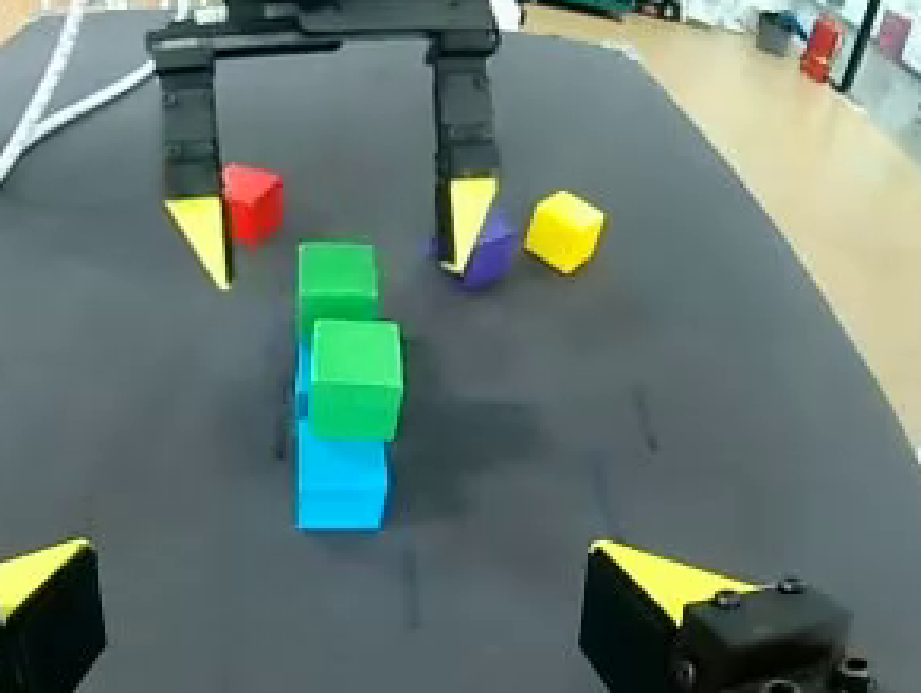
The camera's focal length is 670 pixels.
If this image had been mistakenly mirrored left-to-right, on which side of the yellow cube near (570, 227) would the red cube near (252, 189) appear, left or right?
right

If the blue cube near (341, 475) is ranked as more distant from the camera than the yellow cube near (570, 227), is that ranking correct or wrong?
wrong

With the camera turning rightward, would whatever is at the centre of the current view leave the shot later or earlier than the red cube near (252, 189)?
later

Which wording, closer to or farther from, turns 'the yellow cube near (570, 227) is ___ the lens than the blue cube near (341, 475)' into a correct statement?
farther from

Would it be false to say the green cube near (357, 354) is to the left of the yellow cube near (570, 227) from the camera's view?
no

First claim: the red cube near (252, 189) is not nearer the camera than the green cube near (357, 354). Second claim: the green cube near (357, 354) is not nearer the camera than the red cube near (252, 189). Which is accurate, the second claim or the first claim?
the first claim

